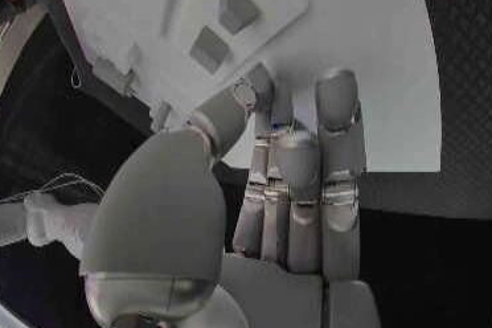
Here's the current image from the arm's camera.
Edge to edge, the small block at (x=209, y=49) spans 0.020 m.
Along the camera's viewing axis, the small block at (x=209, y=49) is 0.106 m out.
